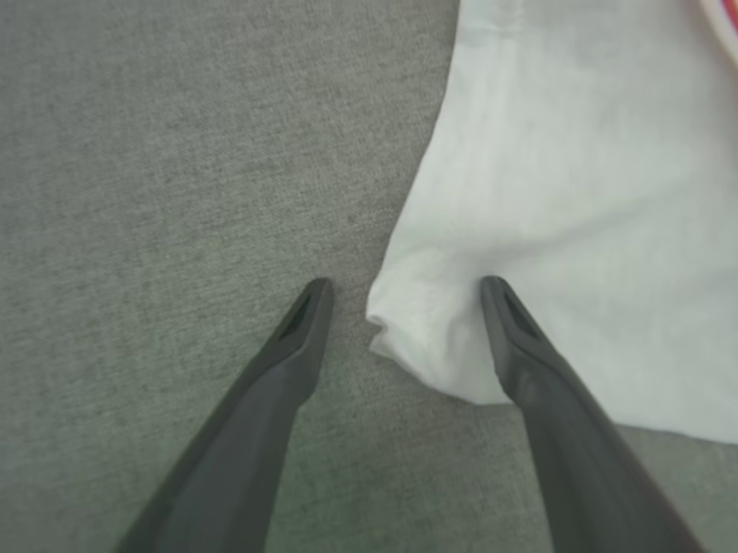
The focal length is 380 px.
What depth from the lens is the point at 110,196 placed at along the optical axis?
104 mm

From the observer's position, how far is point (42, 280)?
0.332 ft

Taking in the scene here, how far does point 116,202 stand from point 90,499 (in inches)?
2.99

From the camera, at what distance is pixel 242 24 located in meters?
0.110

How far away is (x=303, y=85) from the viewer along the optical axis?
107mm

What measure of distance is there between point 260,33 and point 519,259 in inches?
3.93

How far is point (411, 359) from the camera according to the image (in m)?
0.094

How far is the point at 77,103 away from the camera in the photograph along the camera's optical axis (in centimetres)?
10.7

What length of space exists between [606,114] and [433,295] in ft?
0.247

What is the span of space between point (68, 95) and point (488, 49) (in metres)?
0.124

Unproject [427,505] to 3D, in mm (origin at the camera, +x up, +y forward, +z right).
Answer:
(-58, 95, 15)

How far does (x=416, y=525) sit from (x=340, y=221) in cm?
8.0

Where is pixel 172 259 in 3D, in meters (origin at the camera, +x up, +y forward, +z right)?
(0.004, 0.101, -0.051)

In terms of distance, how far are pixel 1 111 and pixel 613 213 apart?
0.582ft

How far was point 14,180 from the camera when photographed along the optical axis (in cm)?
10.5

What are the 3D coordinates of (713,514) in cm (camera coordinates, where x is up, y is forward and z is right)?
(-6.7, 9.5, 9.5)

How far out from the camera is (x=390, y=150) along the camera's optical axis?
104 mm

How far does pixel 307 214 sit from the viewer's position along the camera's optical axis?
4.02 inches
